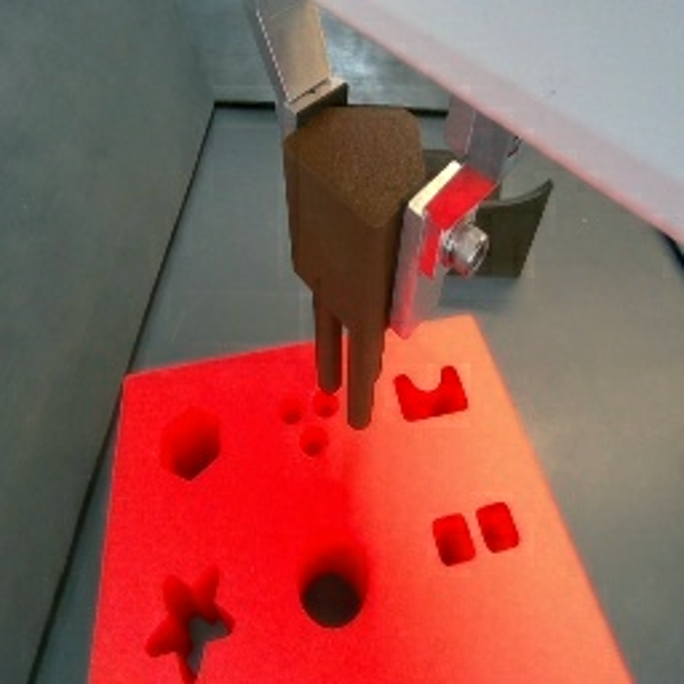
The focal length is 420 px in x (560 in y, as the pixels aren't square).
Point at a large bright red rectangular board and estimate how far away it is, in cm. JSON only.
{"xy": [431, 543], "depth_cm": 20.8}
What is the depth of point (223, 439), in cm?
23.5
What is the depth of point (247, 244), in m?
0.40
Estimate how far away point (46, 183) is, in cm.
30.2
